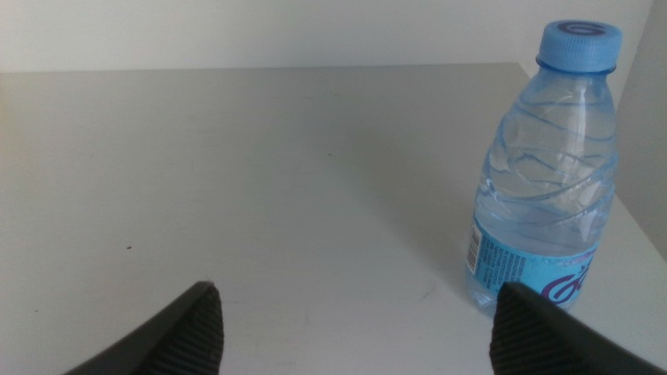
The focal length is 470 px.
Checking the spot at pixel 238,304 against the spot at pixel 523,79, the farther from the camera turns out to be the spot at pixel 523,79.
For the spot at pixel 92,318 versus the spot at pixel 569,138, the deeper object is the spot at pixel 92,318.
Seen from the camera, the spot at pixel 364,98 lies at a depth of 54.0 cm.
The z-distance from the camera to the spot at pixel 479,333 is 27.5 cm.
Measured point to point, the spot at pixel 364,98 and the spot at pixel 238,304 are 31.5 cm apart.
The range from the camera to the spot at pixel 164,286 is 30.9 cm.
